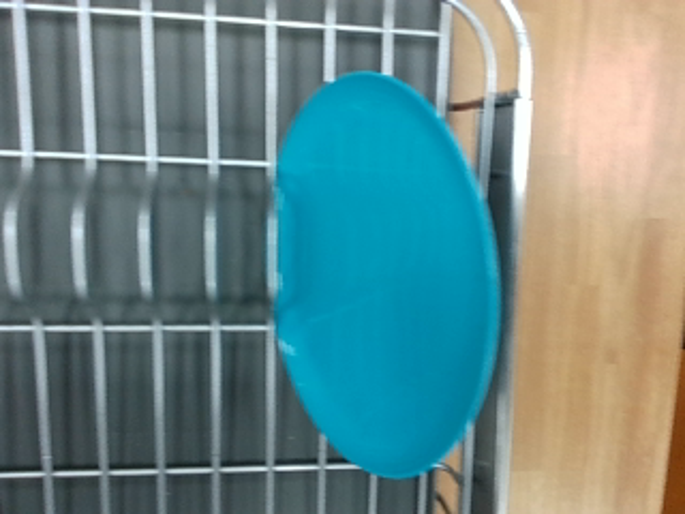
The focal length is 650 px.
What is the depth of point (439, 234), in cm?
26.2
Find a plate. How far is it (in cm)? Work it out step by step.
Pixel: (388, 298)
Edges: (388, 78), (388, 476)
Size in the image = 476 − 78 = 398 px
Actual size ≈ 17.0 cm
Depth = focal length × actual size / size in the image = 650 × 17.0 / 398 = 27.8 cm
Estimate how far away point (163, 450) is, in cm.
36.8
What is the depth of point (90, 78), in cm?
33.0
